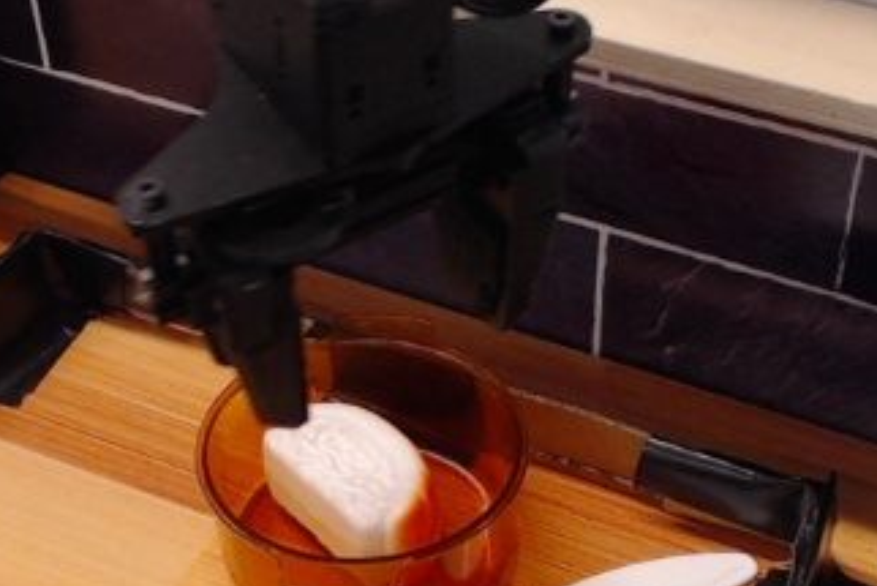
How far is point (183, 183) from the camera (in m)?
0.305
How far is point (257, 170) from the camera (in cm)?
30.8
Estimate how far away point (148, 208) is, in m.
0.301
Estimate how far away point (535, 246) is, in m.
0.356
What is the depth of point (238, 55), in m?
0.322
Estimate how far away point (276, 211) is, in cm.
32.7
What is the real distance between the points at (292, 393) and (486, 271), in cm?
5.4
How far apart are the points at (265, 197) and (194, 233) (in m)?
0.017
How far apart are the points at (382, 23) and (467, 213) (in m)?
0.075
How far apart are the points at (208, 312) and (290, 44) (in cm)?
5.6
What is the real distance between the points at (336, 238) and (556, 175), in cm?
4.9
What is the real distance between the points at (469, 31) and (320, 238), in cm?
5.2
